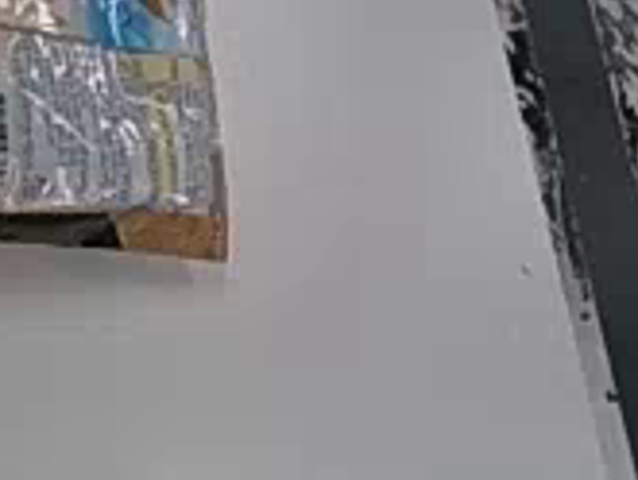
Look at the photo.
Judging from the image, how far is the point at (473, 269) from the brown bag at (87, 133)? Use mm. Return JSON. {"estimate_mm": 257}
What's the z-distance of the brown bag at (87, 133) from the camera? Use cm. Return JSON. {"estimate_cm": 28.2}
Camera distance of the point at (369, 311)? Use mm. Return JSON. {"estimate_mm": 412}
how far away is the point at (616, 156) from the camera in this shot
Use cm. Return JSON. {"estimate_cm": 230.3}
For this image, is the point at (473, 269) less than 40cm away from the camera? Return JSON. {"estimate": false}
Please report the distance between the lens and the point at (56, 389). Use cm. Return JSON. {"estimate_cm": 28.8}
